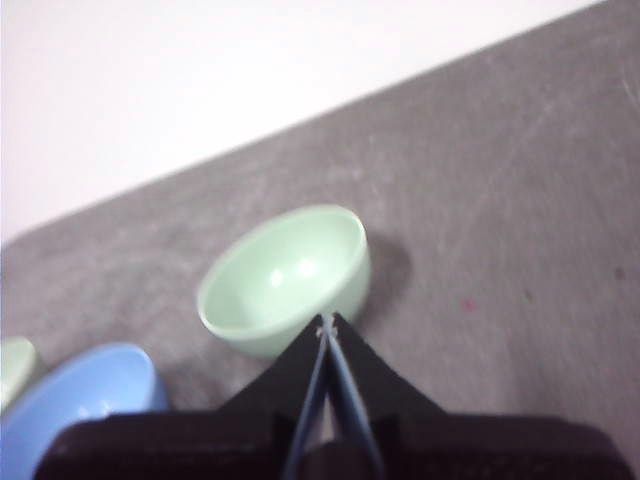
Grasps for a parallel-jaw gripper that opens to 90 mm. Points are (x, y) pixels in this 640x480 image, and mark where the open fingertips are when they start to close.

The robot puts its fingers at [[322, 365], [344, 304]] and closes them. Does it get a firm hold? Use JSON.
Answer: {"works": false, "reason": "off_balance"}

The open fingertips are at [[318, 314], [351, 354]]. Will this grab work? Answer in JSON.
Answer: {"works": true}

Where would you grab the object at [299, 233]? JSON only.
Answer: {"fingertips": [[315, 316], [339, 364]]}

